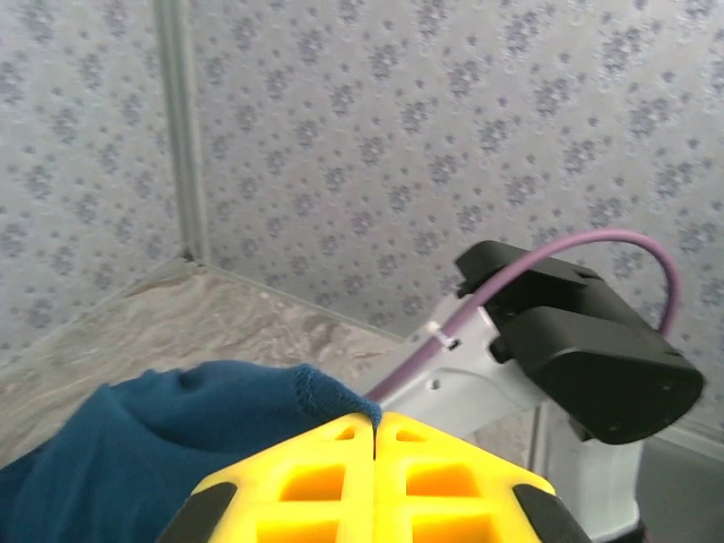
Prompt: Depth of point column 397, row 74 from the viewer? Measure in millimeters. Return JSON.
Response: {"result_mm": 617}

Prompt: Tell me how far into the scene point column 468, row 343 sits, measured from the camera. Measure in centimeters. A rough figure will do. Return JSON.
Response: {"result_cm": 22}

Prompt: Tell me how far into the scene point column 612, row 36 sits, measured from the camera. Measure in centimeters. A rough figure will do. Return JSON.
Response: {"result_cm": 50}

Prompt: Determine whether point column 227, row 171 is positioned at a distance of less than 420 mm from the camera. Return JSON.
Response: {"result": false}

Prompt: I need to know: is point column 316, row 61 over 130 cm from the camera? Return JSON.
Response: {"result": false}

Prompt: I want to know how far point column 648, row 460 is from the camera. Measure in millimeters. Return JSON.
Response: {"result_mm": 629}

